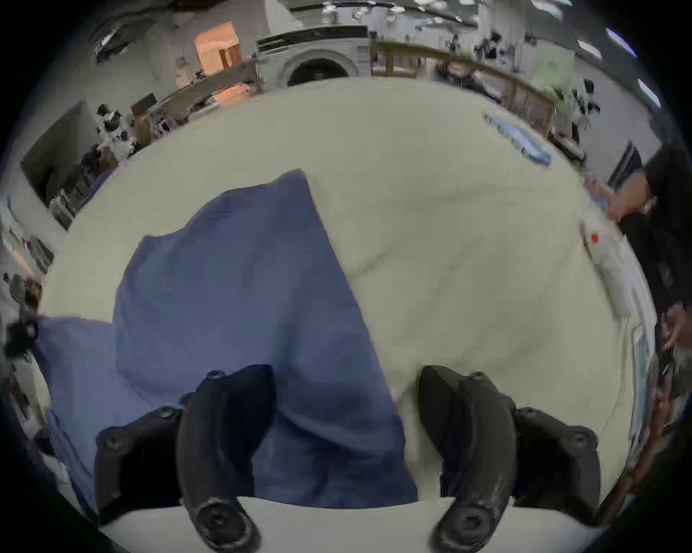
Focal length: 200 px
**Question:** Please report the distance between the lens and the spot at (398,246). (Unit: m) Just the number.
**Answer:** 0.12

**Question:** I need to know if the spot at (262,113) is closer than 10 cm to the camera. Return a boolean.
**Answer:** false

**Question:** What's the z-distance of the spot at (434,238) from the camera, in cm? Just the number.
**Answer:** 12

